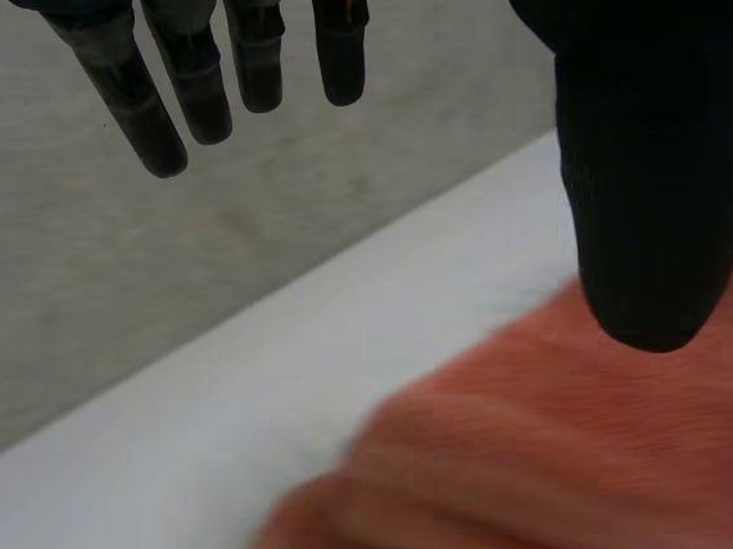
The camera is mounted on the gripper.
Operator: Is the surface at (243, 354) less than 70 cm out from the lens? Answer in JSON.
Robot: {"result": true}
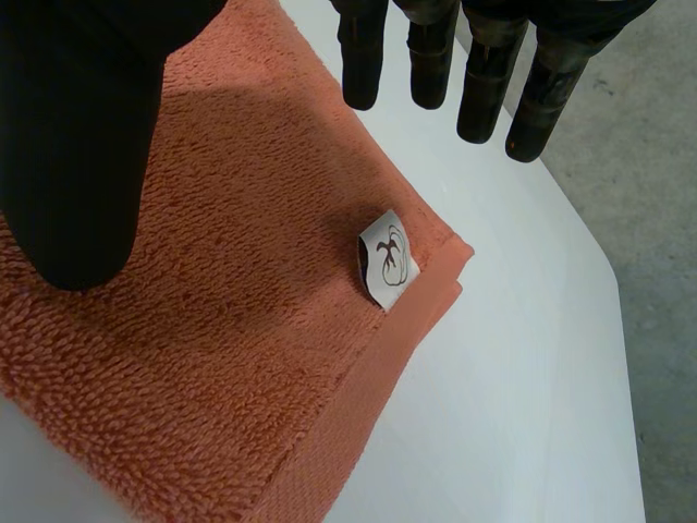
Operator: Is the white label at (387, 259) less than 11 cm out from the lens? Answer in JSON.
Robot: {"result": false}
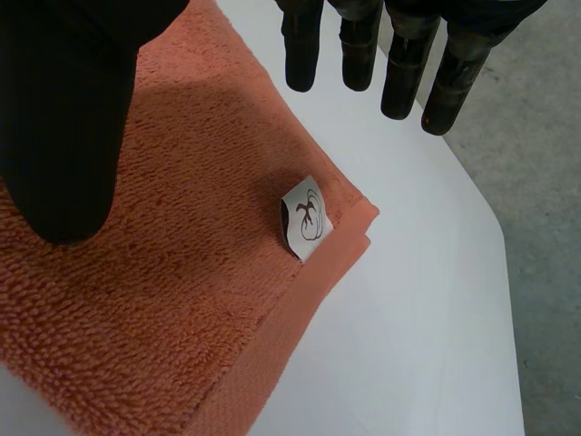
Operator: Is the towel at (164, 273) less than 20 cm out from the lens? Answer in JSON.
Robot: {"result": true}
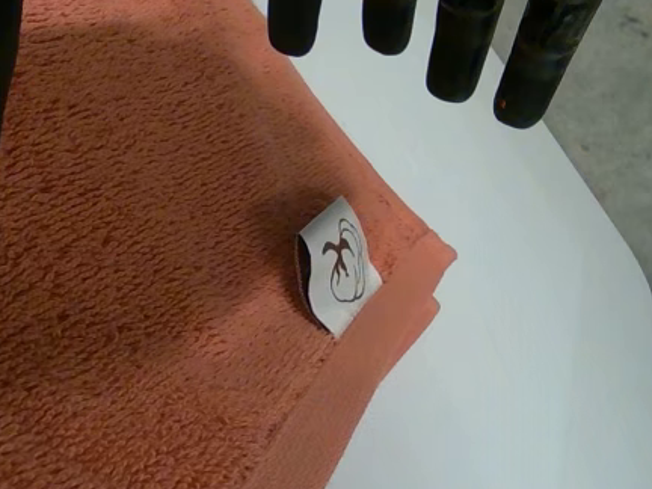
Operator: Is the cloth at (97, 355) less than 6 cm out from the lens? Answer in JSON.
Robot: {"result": false}
